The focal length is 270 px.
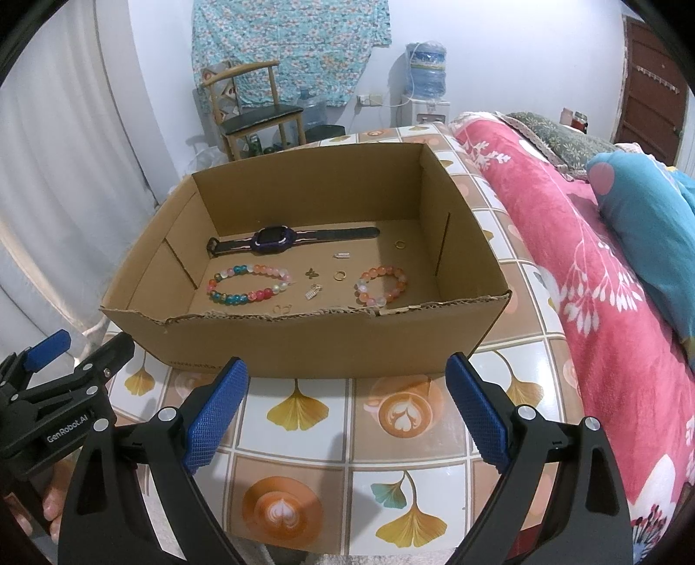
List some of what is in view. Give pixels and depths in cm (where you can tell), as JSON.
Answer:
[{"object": "butterfly charm", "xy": [311, 273], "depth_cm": 29.4}, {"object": "pink floral blanket", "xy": [586, 283]}, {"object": "blue bottle", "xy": [428, 82], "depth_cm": 116.7}, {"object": "blue pillow", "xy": [652, 217]}]

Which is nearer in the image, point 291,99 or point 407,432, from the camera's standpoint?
point 407,432

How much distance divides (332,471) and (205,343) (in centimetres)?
13.4

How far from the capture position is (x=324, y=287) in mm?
282

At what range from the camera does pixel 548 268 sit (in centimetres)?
27.6

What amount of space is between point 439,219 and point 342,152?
13.1cm

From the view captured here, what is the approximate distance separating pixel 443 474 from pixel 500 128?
2.166 feet

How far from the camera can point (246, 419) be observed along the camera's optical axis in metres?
0.202

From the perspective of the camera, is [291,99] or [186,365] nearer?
[186,365]

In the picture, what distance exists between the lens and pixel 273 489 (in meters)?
0.161

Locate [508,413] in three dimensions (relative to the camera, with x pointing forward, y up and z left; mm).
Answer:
(63, -38, -49)

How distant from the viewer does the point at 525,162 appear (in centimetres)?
37.0

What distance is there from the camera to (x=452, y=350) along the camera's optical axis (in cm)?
17.7

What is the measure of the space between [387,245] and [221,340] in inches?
8.62

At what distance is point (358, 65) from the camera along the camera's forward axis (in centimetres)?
126.2

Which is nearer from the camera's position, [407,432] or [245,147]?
[407,432]

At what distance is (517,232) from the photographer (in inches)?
11.78

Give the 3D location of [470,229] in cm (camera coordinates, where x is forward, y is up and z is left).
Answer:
(17.5, 4.3, -9.1)
